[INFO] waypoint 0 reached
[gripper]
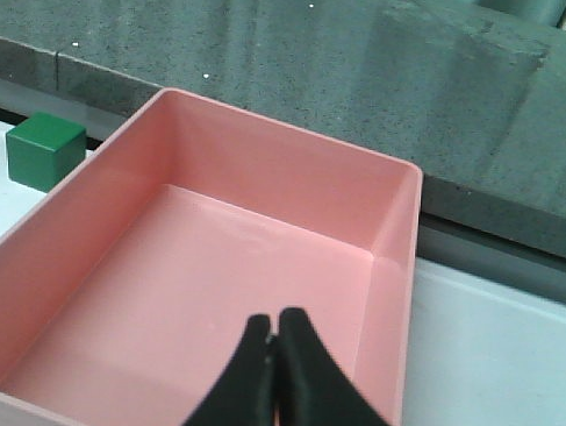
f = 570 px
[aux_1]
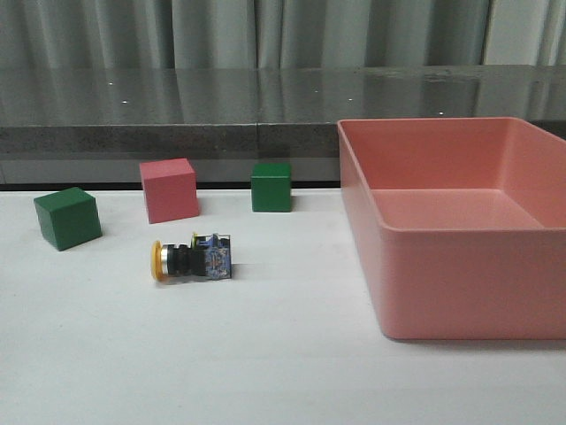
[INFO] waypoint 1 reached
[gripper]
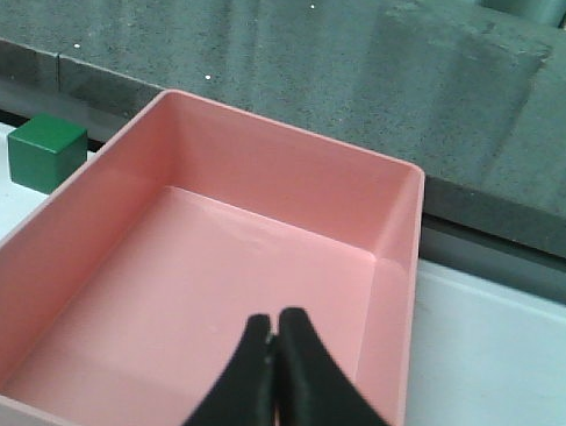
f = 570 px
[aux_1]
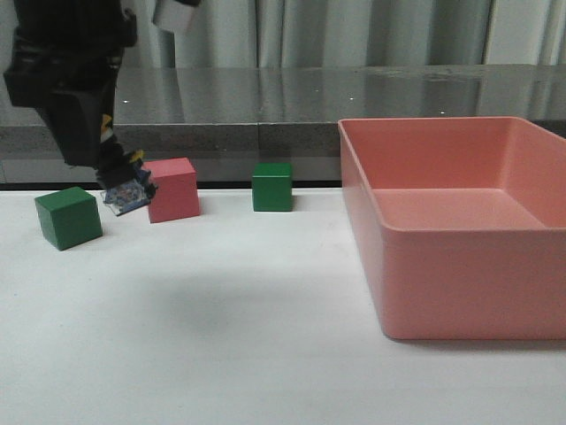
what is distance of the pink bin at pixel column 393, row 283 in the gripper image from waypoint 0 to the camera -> 16.6 inches
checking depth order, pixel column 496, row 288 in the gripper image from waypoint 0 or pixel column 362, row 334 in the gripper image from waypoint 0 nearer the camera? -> pixel column 362, row 334 in the gripper image from waypoint 0
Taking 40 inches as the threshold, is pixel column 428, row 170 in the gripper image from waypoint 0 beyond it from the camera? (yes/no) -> no
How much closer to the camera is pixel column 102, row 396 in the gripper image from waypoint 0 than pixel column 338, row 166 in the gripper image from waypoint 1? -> 5.3 inches
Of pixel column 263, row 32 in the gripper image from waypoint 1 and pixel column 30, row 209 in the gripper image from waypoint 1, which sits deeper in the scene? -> pixel column 263, row 32 in the gripper image from waypoint 1
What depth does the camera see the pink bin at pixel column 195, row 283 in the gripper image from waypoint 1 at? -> 18.2 inches
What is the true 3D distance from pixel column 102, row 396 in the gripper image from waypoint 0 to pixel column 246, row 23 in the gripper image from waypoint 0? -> 19.0 inches
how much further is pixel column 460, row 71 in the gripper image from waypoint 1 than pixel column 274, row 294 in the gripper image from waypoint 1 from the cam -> 10.0 inches
